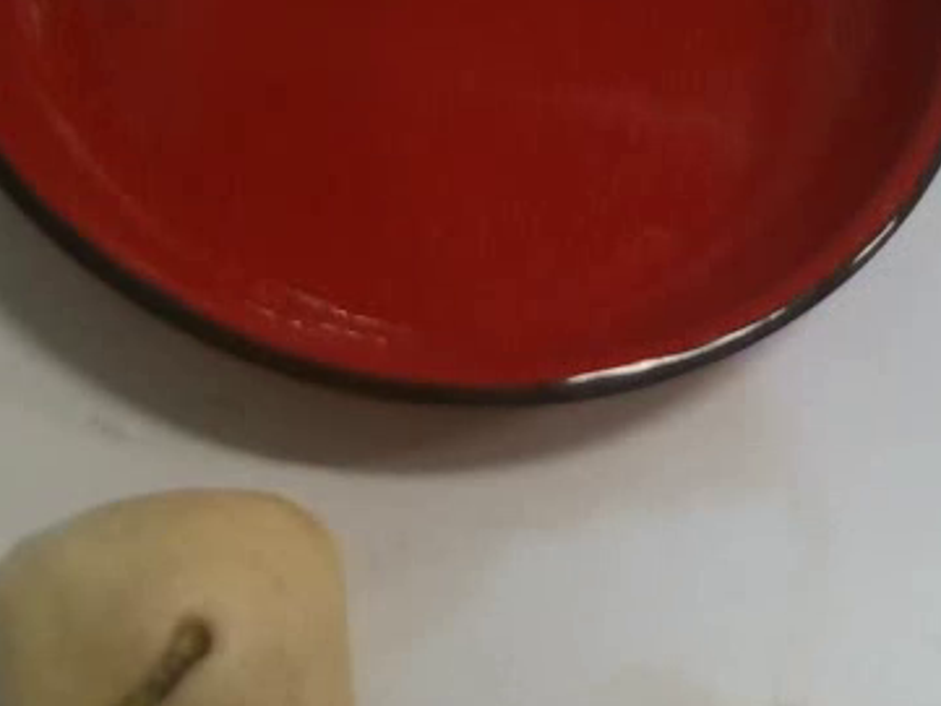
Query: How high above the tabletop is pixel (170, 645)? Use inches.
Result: approximately 3.5 inches
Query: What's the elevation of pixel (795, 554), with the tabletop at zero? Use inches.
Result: approximately 0.0 inches
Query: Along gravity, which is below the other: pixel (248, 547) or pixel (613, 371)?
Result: pixel (613, 371)
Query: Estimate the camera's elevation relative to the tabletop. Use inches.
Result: approximately 12.9 inches
